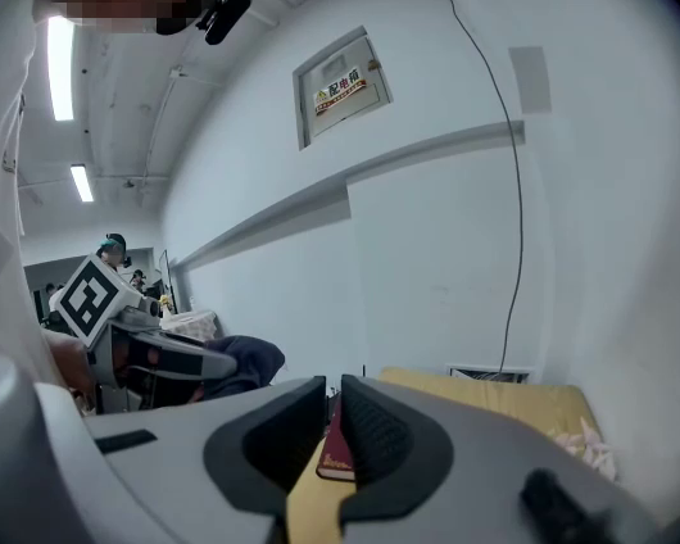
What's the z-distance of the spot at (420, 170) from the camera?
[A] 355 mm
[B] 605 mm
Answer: B
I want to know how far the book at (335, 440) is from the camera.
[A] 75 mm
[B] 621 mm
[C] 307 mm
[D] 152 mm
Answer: C
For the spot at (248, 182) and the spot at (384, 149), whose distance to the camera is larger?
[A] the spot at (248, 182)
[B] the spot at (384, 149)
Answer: A
